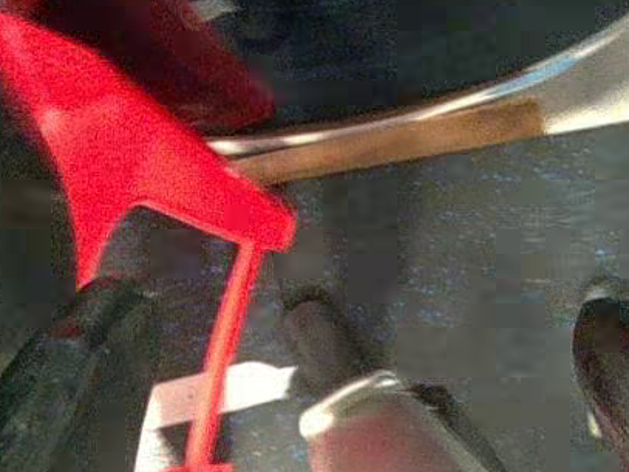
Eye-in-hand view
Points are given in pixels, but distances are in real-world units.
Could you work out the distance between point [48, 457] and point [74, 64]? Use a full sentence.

Point [74, 64] lies at a distance from point [48, 457] of about 27.1 cm.

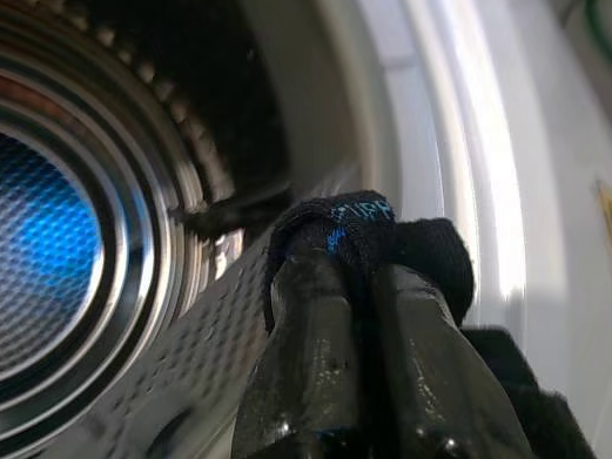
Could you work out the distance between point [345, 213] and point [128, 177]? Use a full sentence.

Point [128, 177] lies at a distance from point [345, 213] of about 58.6 cm.

